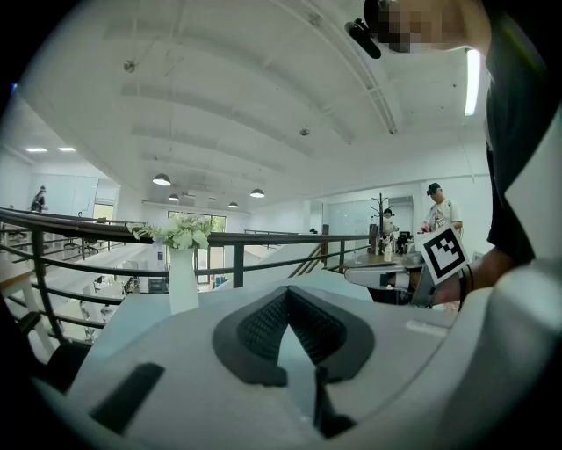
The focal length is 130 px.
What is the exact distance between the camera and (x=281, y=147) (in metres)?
3.99

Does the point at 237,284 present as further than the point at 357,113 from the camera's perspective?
No

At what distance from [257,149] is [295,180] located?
5.989ft

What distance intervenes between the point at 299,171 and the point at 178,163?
15.229ft

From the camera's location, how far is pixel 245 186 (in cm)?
620.8

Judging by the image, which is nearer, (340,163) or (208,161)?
(340,163)

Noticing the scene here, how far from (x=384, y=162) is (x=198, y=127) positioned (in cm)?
502.8

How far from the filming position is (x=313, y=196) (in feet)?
14.19

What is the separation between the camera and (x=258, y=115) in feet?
8.89

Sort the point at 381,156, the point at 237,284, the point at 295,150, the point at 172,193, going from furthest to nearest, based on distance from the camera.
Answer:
the point at 172,193
the point at 295,150
the point at 381,156
the point at 237,284

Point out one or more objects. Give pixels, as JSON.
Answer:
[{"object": "black metal railing", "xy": [88, 227]}]

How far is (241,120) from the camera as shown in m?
2.74

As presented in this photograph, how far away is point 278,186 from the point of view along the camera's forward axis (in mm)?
5767

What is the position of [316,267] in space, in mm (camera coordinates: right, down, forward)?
(915, 1274, 3593)

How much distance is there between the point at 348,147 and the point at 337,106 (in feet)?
4.91

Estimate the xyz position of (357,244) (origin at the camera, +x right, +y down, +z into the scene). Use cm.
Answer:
(250.7, 75.3, 415.5)

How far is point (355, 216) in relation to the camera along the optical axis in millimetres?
4858

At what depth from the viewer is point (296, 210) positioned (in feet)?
16.46
